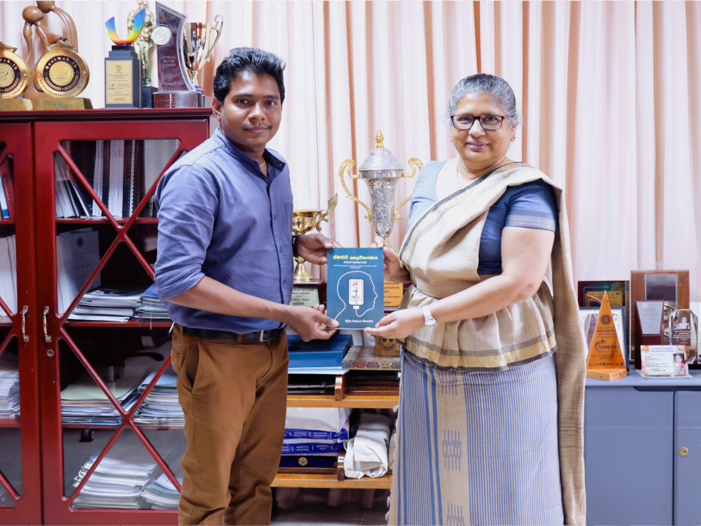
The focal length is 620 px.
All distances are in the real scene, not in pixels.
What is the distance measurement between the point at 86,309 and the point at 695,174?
8.01ft

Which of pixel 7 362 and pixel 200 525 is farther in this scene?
pixel 7 362

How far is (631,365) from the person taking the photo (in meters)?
2.36

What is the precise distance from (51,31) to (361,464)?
2.15 meters

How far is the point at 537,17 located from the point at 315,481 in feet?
6.52

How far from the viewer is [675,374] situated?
2.25 metres

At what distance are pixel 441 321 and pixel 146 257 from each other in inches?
47.4

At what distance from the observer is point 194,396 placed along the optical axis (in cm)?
164

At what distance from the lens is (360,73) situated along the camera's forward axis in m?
2.52

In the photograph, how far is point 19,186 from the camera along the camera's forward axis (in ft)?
7.20

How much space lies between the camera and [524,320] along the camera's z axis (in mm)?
1579

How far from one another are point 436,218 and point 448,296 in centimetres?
21

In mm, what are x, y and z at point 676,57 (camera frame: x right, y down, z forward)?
(1299, -819, 2442)

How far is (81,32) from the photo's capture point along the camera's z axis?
8.48 ft

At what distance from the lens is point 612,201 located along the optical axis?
2.48 meters

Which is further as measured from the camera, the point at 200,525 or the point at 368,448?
the point at 368,448

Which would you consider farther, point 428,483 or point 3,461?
point 3,461

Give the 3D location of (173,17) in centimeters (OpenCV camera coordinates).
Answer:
(-63, -87, 220)

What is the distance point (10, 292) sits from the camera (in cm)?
226

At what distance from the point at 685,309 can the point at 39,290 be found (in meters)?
2.40

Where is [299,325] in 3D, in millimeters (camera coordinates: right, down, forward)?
(-134, 166, 1626)
